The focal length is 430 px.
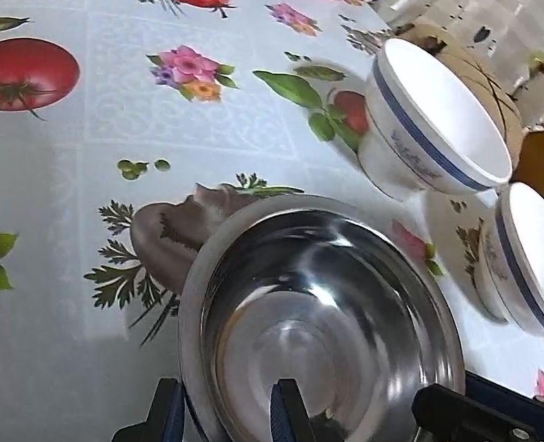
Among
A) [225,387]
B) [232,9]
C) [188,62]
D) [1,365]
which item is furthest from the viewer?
[232,9]

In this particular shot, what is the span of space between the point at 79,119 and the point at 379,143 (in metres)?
0.167

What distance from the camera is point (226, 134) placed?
0.768 feet

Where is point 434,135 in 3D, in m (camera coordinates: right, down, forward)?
(0.084, -0.046, 0.206)

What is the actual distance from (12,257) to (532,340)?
35.4 cm

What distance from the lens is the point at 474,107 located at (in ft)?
0.911

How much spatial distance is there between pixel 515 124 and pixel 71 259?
77.3 centimetres

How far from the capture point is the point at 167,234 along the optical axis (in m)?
0.182

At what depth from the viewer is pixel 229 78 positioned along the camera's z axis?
0.266m

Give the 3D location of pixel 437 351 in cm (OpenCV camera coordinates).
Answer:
(7.6, 5.6, 17.6)

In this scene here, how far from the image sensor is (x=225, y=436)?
0.110 meters

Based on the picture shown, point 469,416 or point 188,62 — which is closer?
point 469,416

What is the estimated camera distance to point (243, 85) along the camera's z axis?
0.268m

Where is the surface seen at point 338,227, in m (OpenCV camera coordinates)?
(0.028, 0.003, 0.178)

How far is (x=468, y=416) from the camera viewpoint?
0.135m

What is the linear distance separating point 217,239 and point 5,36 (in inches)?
7.57

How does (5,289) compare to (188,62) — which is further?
(188,62)

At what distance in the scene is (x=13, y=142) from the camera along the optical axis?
0.169 metres

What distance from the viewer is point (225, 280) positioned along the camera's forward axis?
0.151 m

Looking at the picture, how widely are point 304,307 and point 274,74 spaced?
7.07 inches

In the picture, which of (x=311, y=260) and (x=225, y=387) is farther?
(x=311, y=260)

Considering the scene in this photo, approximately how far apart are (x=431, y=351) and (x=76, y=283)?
0.155 m

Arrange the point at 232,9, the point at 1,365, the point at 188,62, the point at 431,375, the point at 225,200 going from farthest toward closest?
the point at 232,9, the point at 188,62, the point at 225,200, the point at 431,375, the point at 1,365
